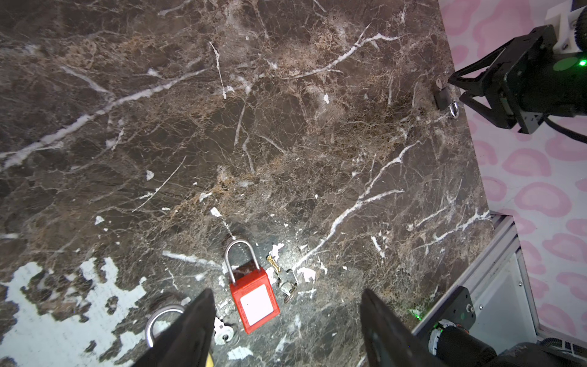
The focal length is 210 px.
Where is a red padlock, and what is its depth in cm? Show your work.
Pixel: (251, 289)
Endpoints: (231, 291), (268, 278)
Apparent size = sqrt((268 - 231)**2 + (291 - 278)**2) = 39 px
Physical size ~ 3.8 cm
Depth = focal length * physical size / apparent size = 210 * 3.8 / 39 = 20.5 cm
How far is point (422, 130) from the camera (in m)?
0.341
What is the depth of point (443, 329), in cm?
32.7
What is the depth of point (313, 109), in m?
0.261
